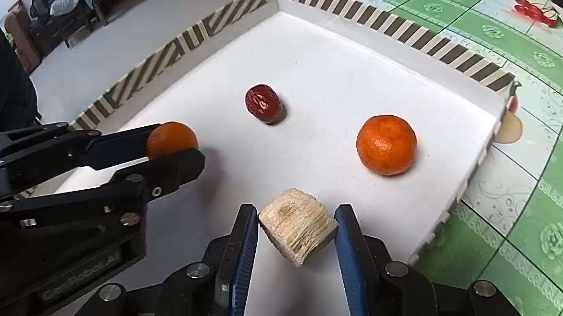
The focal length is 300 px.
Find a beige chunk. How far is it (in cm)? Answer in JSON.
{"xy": [297, 223], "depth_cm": 11.0}
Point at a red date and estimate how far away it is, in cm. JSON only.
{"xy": [262, 102], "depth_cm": 18.8}
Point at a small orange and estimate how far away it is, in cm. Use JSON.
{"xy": [171, 137], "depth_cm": 15.9}
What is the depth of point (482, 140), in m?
0.16
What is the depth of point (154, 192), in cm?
12.9
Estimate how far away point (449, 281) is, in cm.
11.9
